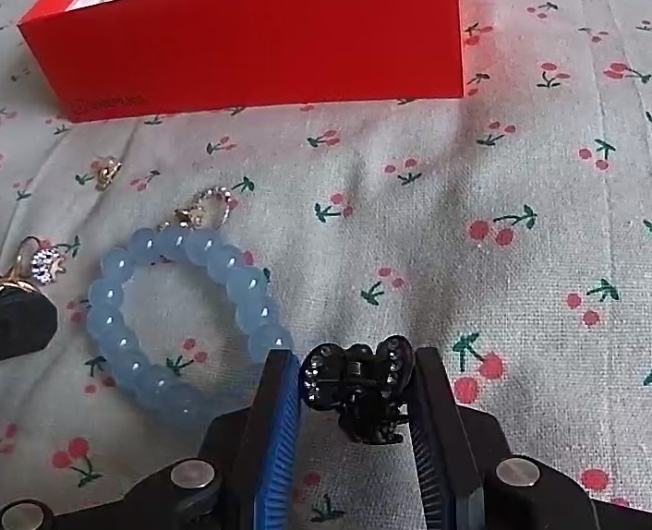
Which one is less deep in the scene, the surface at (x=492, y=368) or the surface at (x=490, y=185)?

The surface at (x=492, y=368).

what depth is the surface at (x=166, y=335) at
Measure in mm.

161 mm.

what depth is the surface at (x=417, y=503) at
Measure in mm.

109 mm.

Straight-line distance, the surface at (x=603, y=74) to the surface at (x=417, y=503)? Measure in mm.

161 mm.

